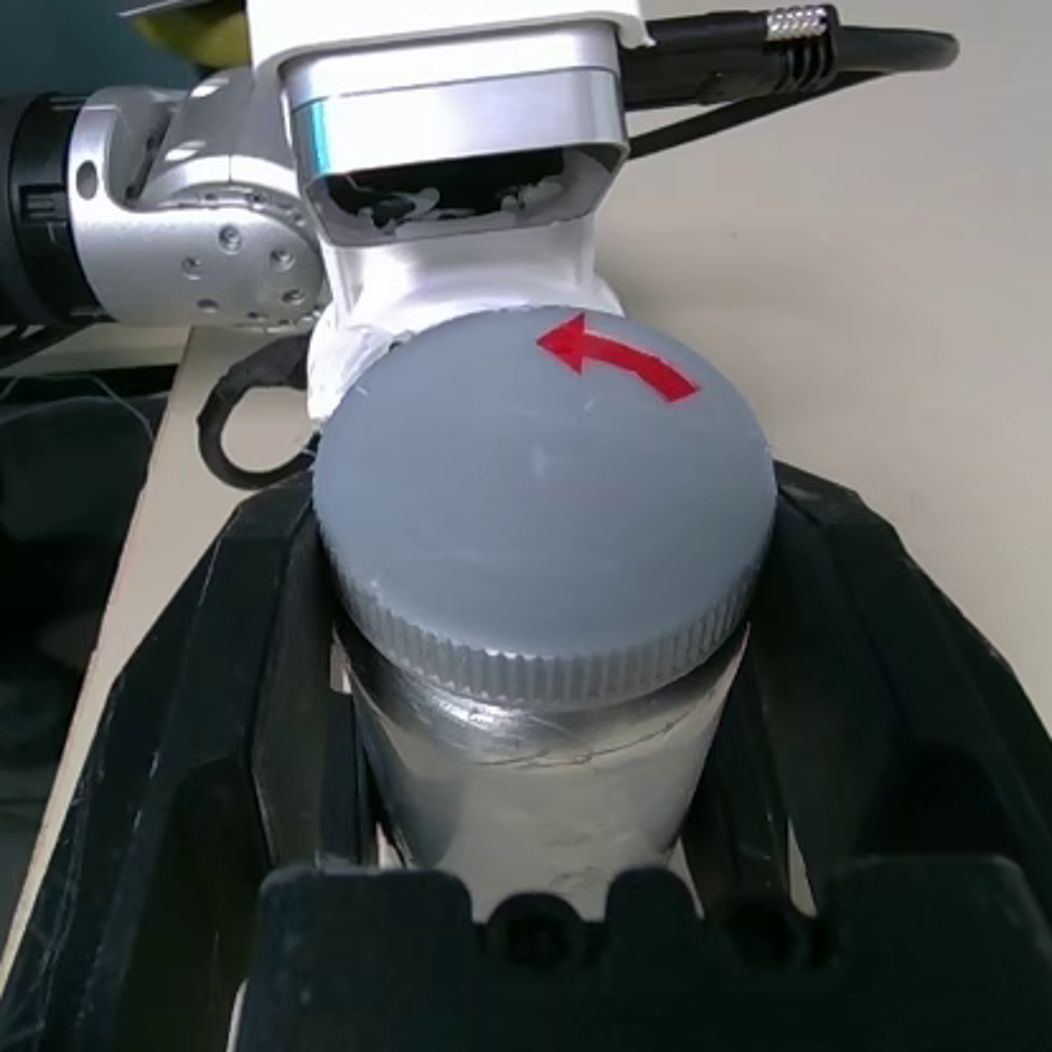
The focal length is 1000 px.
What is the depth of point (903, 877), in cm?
6.2
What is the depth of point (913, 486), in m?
0.317
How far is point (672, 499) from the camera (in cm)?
10.2
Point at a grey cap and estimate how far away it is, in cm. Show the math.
Location: (550, 491)
Endpoints: (316, 508), (773, 508)
Span in pixels = 773 - 316 = 457 px
Physical span ≈ 4.8 cm
Depth = focal length × physical span / span in pixels = 1000 × 4.8 / 457 = 10.5 cm
